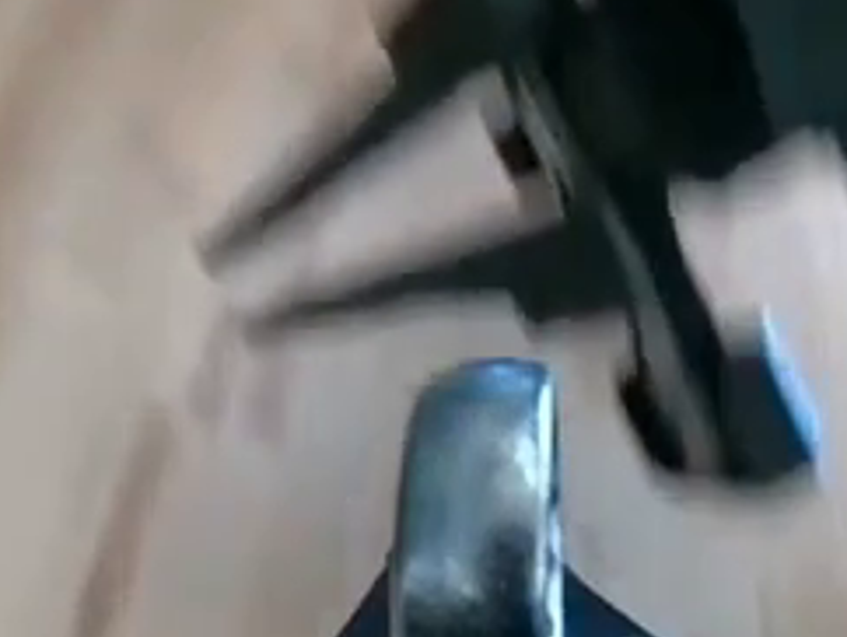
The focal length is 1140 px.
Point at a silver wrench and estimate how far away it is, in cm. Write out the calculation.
Position in the image: (477, 540)
Edges: (390, 565), (561, 565)
Size in pixels = 561 - 390 = 171 px
Physical size: about 1.0 cm
Distance from the camera = focal length * physical size / size in pixels = 1140 * 1.0 / 171 = 6.7 cm
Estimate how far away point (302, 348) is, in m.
0.39
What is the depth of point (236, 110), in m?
0.43
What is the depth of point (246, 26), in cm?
45.7
